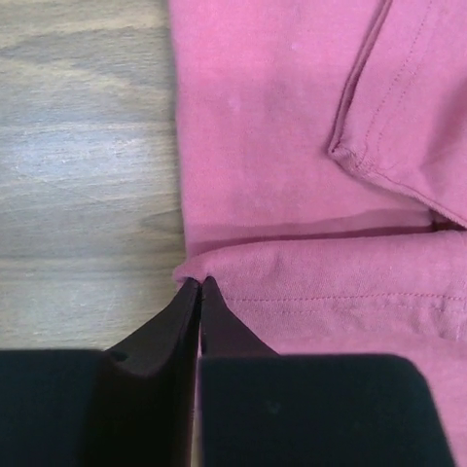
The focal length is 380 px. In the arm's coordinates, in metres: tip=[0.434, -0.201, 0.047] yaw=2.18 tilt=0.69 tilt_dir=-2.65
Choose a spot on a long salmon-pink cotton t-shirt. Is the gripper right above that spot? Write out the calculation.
Long salmon-pink cotton t-shirt: pixel (351, 131)
Spot straight below the gripper: (196, 267)
Error right in the picture ≈ 0.060 m
Error up in the picture ≈ 0.059 m
Picture right, in the arm's axes = (cos(yaw), sin(yaw)) = (cos(2.18), sin(2.18)) = (-0.572, 0.820)
Picture up, in the arm's axes = (-sin(yaw), cos(yaw)) = (-0.820, -0.572)
Move = error right × picture right + error up × picture up = 0.060 × (-0.572, 0.820) + 0.059 × (-0.820, -0.572) = (-0.083, 0.015) m
Goal = tip + move = (0.434, -0.201) + (-0.083, 0.015) = (0.351, -0.186) m
Length of the move = √((-0.083)² + 0.015²) = 0.084 m
Lined up (within 0.02 m)? 0.084 ≥ 0.02, so no
